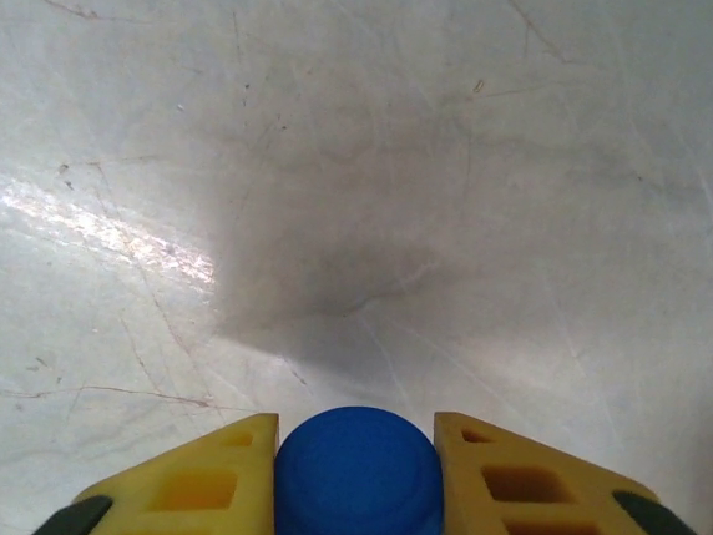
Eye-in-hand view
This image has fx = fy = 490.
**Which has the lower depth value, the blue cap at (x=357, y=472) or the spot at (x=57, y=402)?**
blue cap at (x=357, y=472)

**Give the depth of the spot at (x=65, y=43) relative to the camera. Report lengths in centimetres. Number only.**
7.3

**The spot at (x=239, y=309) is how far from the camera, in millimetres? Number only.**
100

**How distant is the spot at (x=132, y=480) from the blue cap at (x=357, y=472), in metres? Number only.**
0.032

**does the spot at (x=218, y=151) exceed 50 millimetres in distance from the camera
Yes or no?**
Yes

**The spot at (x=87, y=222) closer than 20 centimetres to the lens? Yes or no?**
Yes

